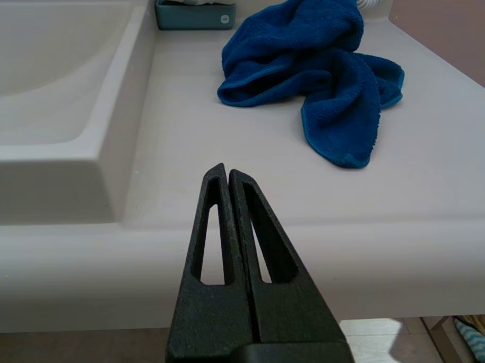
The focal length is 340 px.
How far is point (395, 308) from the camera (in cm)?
23.2
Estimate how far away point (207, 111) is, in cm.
34.5
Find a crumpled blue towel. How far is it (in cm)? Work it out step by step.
Location: (315, 74)
Edge pixels: (240, 25), (389, 106)
Size in the image = sqrt((389 - 240)**2 + (106 - 25)**2) = 170 px
Real size ~ 17.6 cm
Distance = focal length * real size / size in the image = 340 * 17.6 / 170 = 35.2 cm
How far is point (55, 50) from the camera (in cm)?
44.7
